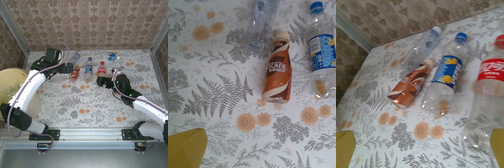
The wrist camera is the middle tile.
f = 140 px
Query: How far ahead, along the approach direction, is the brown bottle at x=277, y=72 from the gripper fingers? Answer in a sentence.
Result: The approach depth from the fingertips to the brown bottle at x=277, y=72 is about 0.184m.
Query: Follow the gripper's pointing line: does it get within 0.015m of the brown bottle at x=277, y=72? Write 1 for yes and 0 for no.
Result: 0
